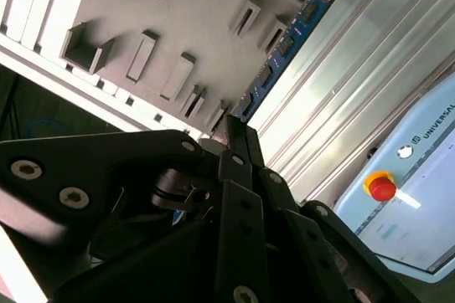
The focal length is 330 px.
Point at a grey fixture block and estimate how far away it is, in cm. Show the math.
Pixel: (184, 64)
Edge pixels: (167, 99), (190, 55)
Size in the image = sqrt((190 - 167)^2 + (99 - 55)^2) = 50 px
Physical size: about 5.6 cm
Distance from the camera = focal length * physical size / size in the image = 330 * 5.6 / 50 = 37.0 cm
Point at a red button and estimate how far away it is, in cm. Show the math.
Pixel: (382, 188)
Edge pixels: (373, 180), (392, 199)
Size in the image = sqrt((392 - 373)^2 + (199 - 180)^2) = 27 px
Physical size: about 3.0 cm
Distance from the camera = focal length * physical size / size in the image = 330 * 3.0 / 27 = 36.7 cm
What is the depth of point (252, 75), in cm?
38.0
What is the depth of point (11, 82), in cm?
127.1
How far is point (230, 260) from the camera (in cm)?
7.4
